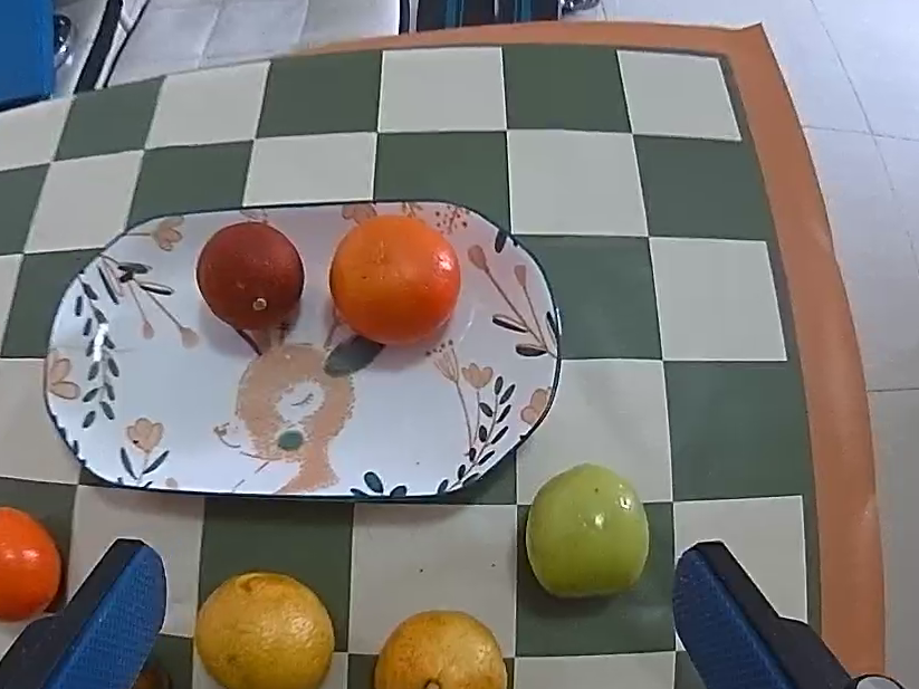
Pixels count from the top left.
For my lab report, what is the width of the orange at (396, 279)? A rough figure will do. 6 centimetres.
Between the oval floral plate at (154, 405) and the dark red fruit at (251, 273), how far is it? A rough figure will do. 10 centimetres.
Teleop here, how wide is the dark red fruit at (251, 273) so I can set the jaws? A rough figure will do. 5 centimetres.
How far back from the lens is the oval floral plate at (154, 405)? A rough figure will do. 35 centimetres.
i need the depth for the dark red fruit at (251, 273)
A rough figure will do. 32 centimetres.
